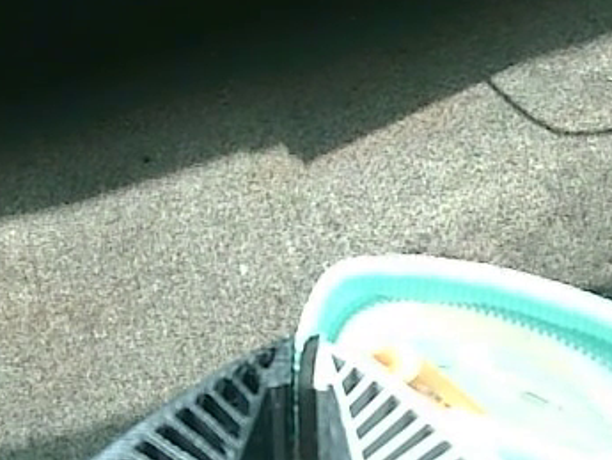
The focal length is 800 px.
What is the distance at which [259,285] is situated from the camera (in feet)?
0.82

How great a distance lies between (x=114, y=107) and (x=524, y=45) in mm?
127

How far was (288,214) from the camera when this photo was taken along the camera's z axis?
25.0 cm

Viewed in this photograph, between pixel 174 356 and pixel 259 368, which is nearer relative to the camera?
pixel 259 368

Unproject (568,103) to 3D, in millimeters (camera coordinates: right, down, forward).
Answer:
(80, -38, 241)

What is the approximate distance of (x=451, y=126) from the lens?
0.24 m

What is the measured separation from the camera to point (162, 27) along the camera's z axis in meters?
0.25

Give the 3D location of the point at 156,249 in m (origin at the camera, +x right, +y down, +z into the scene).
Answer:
(-0.046, 0.006, 0.254)

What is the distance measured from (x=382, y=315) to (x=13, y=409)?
0.14 meters

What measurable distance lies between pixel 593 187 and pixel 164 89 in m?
0.14

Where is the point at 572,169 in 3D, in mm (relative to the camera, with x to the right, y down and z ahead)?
(81, -18, 242)

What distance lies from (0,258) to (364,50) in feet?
0.42

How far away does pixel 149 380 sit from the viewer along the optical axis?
25.3cm

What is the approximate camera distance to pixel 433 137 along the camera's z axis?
0.24m

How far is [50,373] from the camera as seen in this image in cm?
25.5

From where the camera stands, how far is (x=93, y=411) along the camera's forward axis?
25.4 centimetres

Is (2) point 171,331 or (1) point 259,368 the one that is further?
(2) point 171,331

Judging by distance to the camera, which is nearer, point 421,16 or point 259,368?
point 259,368

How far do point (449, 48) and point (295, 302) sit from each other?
0.09 meters

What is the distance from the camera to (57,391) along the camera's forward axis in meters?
0.26

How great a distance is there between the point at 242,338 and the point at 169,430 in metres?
0.14
